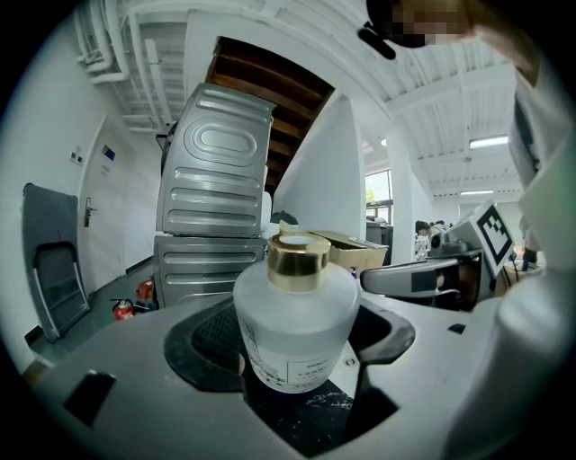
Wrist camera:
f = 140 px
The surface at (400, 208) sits 1.4 metres from the camera.
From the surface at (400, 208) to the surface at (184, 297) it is 2.1 metres.
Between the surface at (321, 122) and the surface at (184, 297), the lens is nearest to the surface at (184, 297).
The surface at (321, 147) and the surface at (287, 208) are 0.9 metres apart.
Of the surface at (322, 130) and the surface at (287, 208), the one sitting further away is the surface at (287, 208).
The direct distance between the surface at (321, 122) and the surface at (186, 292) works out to 2.0 metres.
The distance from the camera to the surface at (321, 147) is 1.4 metres.
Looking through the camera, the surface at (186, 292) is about 0.5 metres away.
